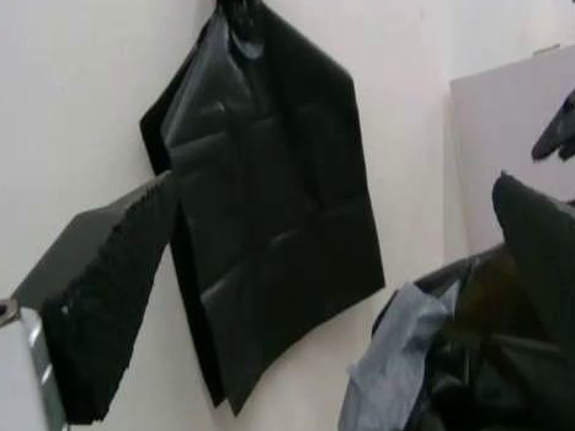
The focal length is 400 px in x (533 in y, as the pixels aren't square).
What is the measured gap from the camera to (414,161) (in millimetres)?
755

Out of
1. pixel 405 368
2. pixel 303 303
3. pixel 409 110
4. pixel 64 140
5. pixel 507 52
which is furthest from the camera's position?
pixel 507 52

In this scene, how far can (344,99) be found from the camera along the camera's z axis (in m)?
0.577

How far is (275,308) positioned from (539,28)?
1.096 meters

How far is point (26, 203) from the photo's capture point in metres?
0.387

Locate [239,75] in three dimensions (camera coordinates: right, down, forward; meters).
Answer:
(-0.060, -0.131, 0.499)

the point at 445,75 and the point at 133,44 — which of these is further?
the point at 445,75

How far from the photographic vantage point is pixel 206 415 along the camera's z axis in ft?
1.628

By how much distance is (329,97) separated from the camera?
0.565 m

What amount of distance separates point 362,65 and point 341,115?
0.137m

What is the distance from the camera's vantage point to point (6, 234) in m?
0.378

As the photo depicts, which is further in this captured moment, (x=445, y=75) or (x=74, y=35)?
(x=445, y=75)

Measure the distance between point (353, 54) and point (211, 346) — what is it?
0.419 meters

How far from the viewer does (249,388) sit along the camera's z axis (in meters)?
0.494

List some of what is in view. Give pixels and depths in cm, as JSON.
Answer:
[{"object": "bag", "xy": [451, 367], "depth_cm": 29.1}]

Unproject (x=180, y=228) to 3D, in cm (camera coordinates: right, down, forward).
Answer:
(-11.8, 1.0, 44.9)

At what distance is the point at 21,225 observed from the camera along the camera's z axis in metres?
0.385

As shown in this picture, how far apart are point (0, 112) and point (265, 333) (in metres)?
0.332
